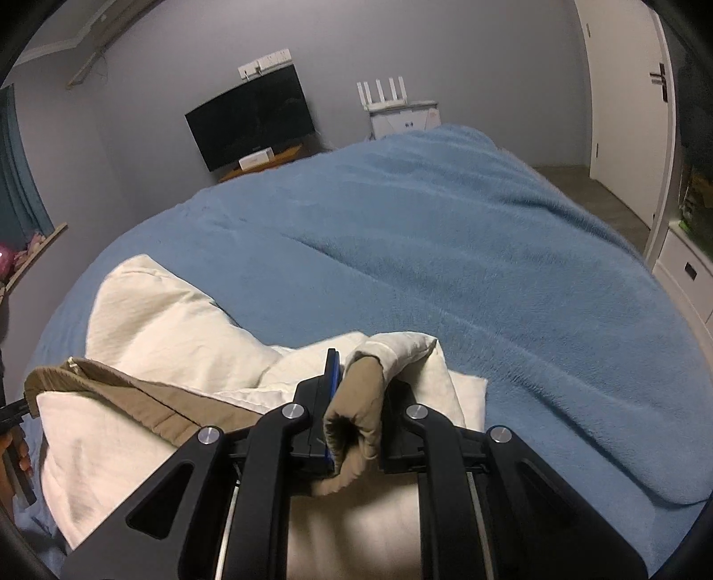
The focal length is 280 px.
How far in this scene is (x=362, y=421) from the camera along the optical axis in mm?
67

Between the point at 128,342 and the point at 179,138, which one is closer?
the point at 128,342

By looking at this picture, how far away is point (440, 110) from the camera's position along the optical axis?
122.2 centimetres

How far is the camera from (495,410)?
15.6 cm

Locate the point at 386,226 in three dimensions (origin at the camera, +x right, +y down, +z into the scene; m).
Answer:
(0.037, -0.080, 0.342)

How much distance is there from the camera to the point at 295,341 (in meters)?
0.250

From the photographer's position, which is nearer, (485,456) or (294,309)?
(485,456)

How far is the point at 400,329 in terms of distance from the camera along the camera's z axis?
22.9 cm

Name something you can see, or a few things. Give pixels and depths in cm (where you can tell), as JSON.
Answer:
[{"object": "tan hem", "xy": [133, 388]}, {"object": "jacket", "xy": [169, 321], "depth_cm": 20.3}, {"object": "white door", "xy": [624, 89]}, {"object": "blue bed", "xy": [490, 267], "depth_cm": 24.2}]

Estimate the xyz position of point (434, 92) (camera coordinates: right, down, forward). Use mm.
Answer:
(416, -1056, 1157)

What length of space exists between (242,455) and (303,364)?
0.139m

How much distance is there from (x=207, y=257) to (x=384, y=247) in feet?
1.085

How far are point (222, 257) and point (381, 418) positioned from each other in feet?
1.430

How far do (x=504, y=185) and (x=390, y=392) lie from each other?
1.161 feet

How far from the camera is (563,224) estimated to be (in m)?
0.241

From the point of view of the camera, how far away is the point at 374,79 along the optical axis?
3.704 feet

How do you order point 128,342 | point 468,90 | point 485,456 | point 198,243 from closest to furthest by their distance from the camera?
point 485,456 < point 128,342 < point 198,243 < point 468,90

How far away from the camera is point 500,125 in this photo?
124.5 cm
